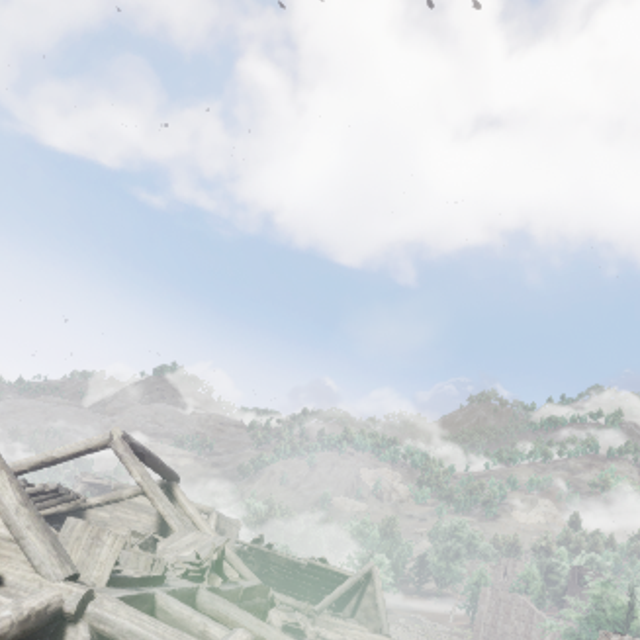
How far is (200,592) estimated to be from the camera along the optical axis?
1181 cm

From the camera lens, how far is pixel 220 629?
9.51 meters

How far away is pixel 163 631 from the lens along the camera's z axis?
7555mm

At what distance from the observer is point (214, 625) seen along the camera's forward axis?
9.54 m

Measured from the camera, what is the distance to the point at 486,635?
210 feet

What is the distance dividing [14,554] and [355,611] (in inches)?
1136

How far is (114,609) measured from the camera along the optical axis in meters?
7.70

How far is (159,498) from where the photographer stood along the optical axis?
17.2 metres

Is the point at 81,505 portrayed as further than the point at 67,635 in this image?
Yes

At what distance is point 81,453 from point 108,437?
2.89 feet

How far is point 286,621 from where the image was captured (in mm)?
24677

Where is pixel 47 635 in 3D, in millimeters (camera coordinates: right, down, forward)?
(-3265, 3865, 7395)

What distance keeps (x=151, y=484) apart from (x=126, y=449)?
1303mm

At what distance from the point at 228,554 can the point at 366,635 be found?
11244mm

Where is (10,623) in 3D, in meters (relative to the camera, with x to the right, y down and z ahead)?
(-3.25, 3.26, 6.51)

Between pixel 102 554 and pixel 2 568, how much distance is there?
1.32 m

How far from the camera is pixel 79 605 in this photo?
759cm

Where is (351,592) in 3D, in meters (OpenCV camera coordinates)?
(1.86, 15.85, 34.20)

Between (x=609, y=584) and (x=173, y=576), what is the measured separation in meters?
42.3
